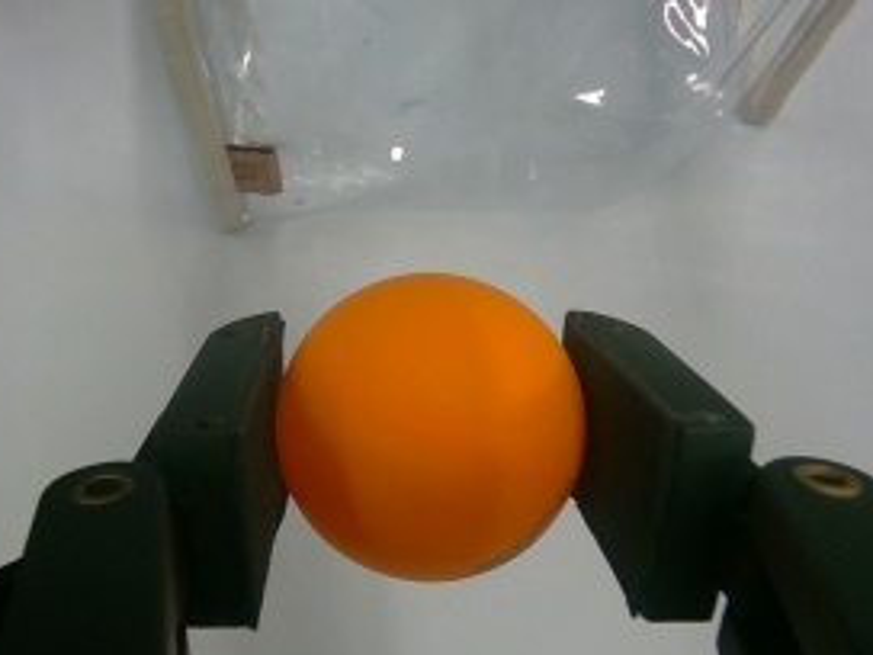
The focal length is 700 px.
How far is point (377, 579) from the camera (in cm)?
27.5
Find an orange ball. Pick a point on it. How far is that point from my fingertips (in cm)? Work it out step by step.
Where the fingertips would meet: at (429, 425), depth ≈ 11.2 cm
Orange ball: at (428, 409), depth ≈ 8.7 cm
Forward = object depth - fingertip depth = 8.7 - 11.2 = -2.5 cm
Right of the fingertips ≈ -0.2 cm
Down from the fingertips ≈ -0.3 cm
Total distance = √(forward² + right² + down²) = √((-2.5)² + (-0.2)² + (-0.3)²) = 2.5 cm
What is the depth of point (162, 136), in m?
0.305
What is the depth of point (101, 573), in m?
0.061
